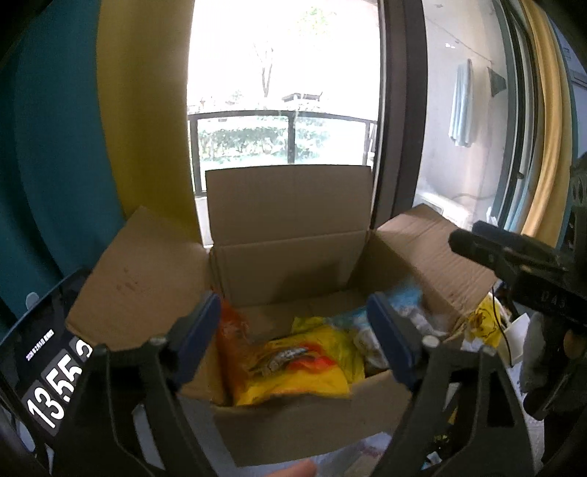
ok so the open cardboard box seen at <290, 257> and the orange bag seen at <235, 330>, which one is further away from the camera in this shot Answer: The open cardboard box lies farther out.
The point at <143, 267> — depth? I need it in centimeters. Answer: The camera is 17.7 centimeters from the point at <143, 267>.
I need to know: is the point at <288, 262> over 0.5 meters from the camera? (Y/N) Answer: N
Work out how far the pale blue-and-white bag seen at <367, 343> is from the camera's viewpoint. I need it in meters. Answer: Its depth is about 0.209 meters.
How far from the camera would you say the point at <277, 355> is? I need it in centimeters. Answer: Approximately 18.9 centimeters.
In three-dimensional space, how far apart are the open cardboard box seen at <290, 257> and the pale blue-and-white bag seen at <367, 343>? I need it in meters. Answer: Looks like 0.185 meters.
